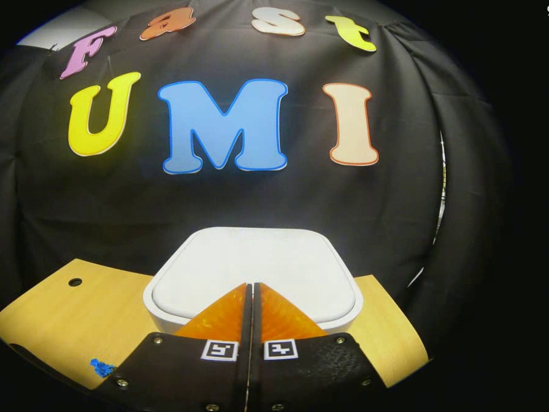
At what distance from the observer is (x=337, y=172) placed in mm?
536

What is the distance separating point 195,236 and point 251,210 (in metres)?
0.283

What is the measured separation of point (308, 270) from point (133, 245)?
0.579m

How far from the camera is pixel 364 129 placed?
507 millimetres

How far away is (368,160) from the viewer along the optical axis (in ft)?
1.752

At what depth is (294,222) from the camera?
0.560 metres

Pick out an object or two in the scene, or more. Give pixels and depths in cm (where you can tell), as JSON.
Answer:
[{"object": "white garbage bin", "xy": [259, 268], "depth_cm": 19.8}, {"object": "wooden desk", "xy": [68, 324]}]

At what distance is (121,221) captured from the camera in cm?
46.7

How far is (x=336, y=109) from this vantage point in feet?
1.583

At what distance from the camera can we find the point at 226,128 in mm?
452

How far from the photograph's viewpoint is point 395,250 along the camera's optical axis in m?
0.613

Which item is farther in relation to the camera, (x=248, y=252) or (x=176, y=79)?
(x=176, y=79)

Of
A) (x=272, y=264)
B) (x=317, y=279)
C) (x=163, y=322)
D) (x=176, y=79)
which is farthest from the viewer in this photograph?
(x=176, y=79)

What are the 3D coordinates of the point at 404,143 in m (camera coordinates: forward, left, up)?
(0.521, -0.444, 0.235)

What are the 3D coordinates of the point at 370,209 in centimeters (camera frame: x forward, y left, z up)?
(57.5, -30.8, -1.1)

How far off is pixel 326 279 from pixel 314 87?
0.544 metres

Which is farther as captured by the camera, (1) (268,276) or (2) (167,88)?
(2) (167,88)

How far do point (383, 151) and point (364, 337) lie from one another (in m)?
0.589
